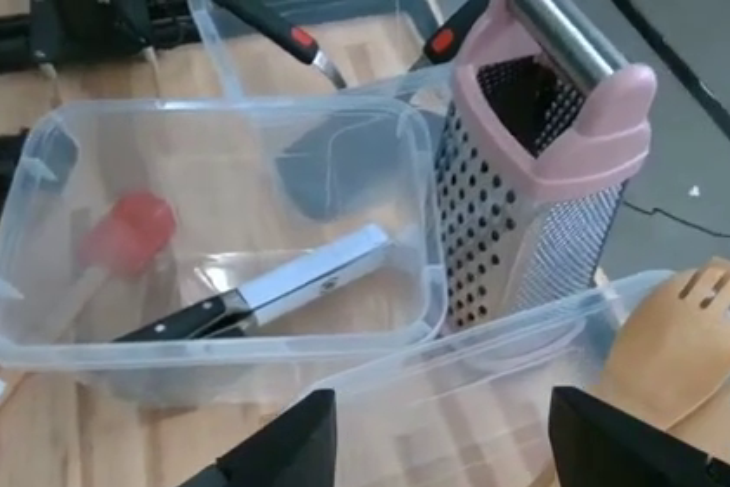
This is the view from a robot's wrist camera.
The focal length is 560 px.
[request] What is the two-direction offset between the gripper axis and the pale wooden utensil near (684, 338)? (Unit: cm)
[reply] Shift 14.3 cm to the right and 6.3 cm down.
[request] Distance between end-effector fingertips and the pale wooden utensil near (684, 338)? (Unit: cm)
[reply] Something like 23.8 cm.
